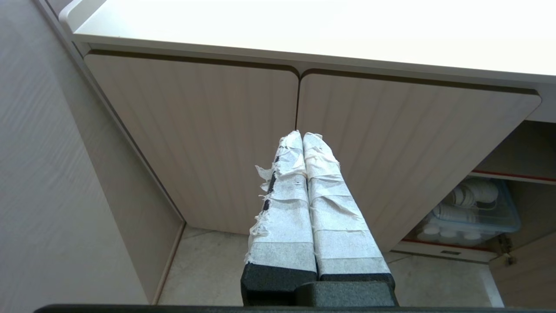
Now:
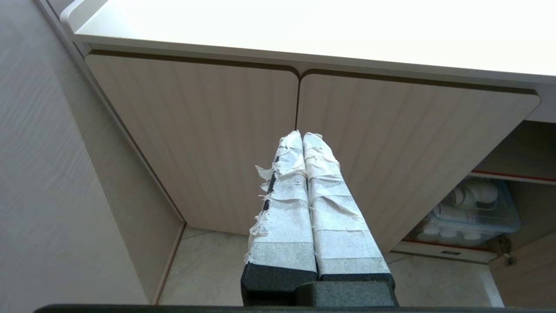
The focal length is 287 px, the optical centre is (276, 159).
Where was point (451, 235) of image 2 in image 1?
[451, 235]
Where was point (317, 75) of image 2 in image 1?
[317, 75]
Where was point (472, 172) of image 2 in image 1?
[473, 172]
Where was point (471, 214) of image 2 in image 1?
[471, 214]
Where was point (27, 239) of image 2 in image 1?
[26, 240]
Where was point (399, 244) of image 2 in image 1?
[399, 244]
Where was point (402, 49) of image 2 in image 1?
[402, 49]
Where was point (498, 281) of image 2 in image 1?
[498, 281]
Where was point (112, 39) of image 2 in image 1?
[111, 38]
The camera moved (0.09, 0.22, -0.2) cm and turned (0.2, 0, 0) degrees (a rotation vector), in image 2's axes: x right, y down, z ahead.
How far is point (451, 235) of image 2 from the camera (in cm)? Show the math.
Same point in image 1: (451, 235)
Lens distortion: small
Without the rotation = (451, 235) rotated by (-0.2, 0, 0) degrees = (451, 236)
Parallax in y = 236 - 235 = 1 px, too small to triangulate
Depth by eye ≈ 108.1 cm
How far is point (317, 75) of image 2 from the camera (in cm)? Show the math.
Same point in image 1: (317, 75)
Lens distortion: small
Without the rotation = (317, 75) rotated by (-0.2, 0, 0) degrees = (317, 76)
Parallax in y = 76 - 75 = 1 px, too small to triangulate
Depth by eye ≈ 50.4 cm
